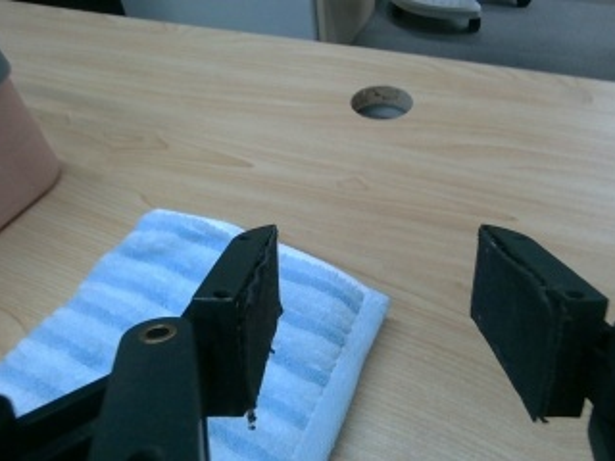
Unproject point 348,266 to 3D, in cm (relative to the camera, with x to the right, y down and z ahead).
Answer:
(2.3, 1.9, 22.8)

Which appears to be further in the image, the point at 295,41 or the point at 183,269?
the point at 295,41

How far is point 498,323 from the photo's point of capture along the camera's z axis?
0.082 meters

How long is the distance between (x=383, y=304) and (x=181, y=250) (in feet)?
0.345

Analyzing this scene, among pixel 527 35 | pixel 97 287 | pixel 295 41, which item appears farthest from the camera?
pixel 527 35

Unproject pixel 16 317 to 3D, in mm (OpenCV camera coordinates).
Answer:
(-152, 46, 231)

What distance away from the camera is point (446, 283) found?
0.214 m

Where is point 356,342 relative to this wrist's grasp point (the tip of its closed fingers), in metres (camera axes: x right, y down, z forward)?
(0.003, 0.042, 0.068)

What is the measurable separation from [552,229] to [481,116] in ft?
0.382

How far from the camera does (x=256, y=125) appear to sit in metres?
0.325

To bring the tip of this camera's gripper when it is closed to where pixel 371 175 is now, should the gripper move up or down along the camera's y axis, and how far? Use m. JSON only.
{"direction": "up", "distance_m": 0.043}

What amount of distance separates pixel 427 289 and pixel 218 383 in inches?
6.33

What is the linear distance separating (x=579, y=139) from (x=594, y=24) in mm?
1782

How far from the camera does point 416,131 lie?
11.86 inches

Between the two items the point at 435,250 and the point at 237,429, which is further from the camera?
the point at 435,250

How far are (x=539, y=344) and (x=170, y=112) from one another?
0.338 metres

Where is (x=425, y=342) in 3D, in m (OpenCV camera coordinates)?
(0.056, 0.053, 0.194)

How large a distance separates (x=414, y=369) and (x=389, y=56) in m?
0.295

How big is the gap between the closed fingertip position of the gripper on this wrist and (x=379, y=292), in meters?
0.087

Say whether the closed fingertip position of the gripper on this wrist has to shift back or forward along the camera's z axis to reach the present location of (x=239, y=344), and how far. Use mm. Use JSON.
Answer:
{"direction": "back", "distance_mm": 40}

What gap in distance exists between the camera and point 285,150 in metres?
0.301

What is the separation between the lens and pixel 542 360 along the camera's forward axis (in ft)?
0.220

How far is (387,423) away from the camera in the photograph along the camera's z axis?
0.173 meters

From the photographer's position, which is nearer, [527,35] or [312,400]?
[312,400]

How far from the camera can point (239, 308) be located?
0.071 metres

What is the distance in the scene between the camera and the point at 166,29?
1.508 feet

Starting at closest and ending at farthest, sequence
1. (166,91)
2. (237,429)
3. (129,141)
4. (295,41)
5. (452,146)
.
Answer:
(237,429) → (452,146) → (129,141) → (166,91) → (295,41)
